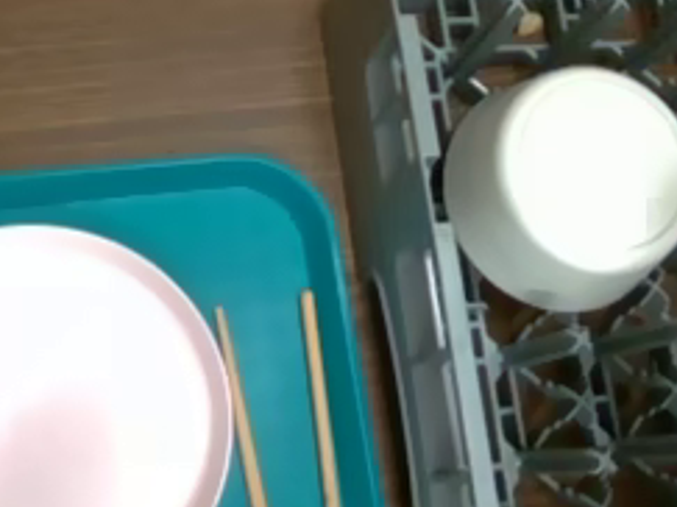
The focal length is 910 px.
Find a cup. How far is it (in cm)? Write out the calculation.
Position in the image: (572, 165)
Endpoints: (520, 84), (624, 294)
Span in the image = sqrt((624 - 520)^2 + (294 - 84)^2) = 234 px
Real span: about 10.6 cm
Distance from the camera = focal length * real span / span in the image = 910 * 10.6 / 234 = 41.2 cm
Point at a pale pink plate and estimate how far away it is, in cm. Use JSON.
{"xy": [20, 433], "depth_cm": 42.6}
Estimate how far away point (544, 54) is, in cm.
49.4
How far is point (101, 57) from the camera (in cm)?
48.0
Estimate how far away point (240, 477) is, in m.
0.439
